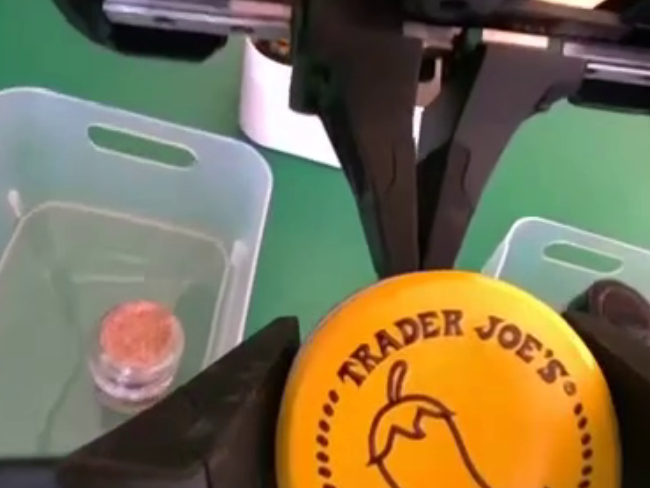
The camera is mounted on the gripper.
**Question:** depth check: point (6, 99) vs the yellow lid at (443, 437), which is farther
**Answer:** point (6, 99)

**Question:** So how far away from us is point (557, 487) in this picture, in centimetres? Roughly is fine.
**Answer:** 7

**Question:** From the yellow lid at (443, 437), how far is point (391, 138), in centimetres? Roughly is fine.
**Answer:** 9

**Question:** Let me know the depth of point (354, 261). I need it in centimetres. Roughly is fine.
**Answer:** 39

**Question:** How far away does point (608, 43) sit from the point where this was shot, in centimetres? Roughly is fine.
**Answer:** 16

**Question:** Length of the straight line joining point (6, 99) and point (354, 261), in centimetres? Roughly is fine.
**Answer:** 22

